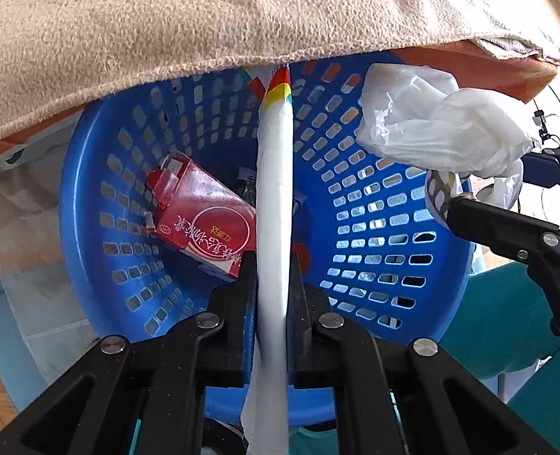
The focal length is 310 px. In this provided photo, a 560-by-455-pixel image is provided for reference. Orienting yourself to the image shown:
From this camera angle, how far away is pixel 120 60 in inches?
3.22

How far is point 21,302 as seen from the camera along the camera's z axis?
0.978ft

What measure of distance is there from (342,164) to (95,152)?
0.765 ft

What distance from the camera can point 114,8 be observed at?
0.243ft

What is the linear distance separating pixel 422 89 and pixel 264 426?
0.158 m

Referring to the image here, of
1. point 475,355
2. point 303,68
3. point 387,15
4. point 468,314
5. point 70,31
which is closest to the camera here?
point 70,31

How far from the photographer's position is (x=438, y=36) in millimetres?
120

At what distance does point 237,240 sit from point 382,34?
0.245 meters

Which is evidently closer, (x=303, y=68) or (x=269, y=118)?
(x=269, y=118)

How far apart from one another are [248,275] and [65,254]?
3.63 inches

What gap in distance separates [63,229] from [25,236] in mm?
306

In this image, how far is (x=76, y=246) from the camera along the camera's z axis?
12.0 centimetres

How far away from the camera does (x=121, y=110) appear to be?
0.145 meters

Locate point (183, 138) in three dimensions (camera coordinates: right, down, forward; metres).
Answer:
(-0.091, -0.082, 0.269)

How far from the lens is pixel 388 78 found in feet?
0.468

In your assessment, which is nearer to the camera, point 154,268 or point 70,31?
point 70,31

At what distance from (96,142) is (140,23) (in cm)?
8.0

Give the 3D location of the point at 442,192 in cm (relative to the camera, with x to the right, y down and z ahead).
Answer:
(7.7, -1.4, 12.8)

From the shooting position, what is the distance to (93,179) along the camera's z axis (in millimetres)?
140

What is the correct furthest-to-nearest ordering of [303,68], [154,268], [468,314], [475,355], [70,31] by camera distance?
[468,314], [475,355], [154,268], [303,68], [70,31]

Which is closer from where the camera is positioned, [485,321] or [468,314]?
[485,321]

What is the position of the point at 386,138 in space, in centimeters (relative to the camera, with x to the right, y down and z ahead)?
(4.2, -3.4, 11.2)

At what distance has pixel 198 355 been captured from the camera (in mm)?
68
